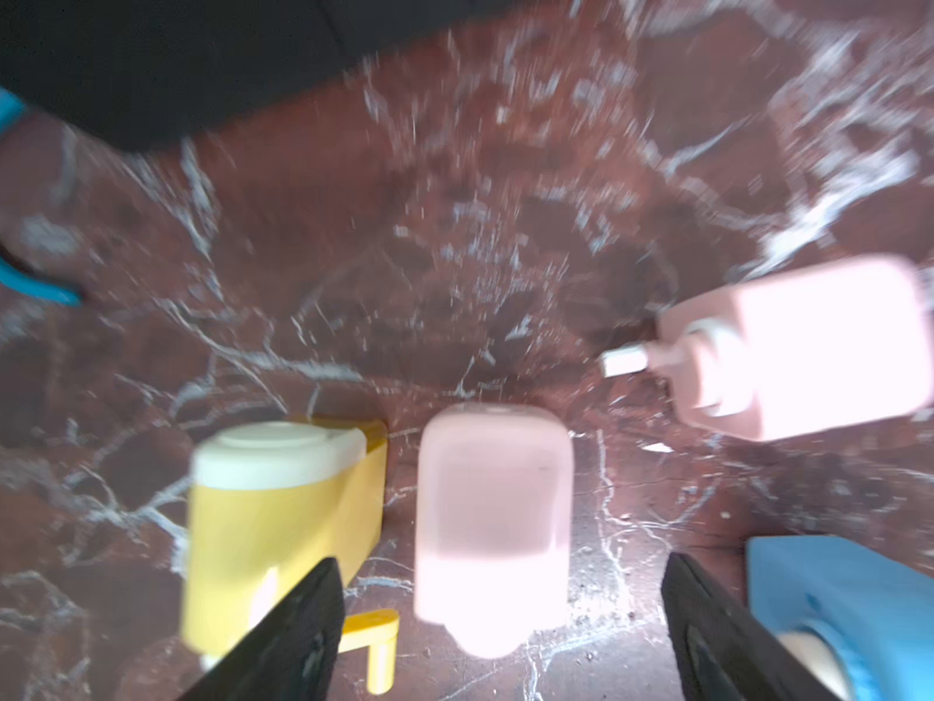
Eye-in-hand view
You're looking through the wrist camera. How would you move to aim straight at the pale pink pencil sharpener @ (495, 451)? (Unit: mm) A rough figure will do. Count left and up as positive. Answer: 3, 1
Measured only along the gripper's pointing direction, how far away from the fingertips is the pale pink pencil sharpener? (Unit: mm) A rough figure will do. Answer: 39
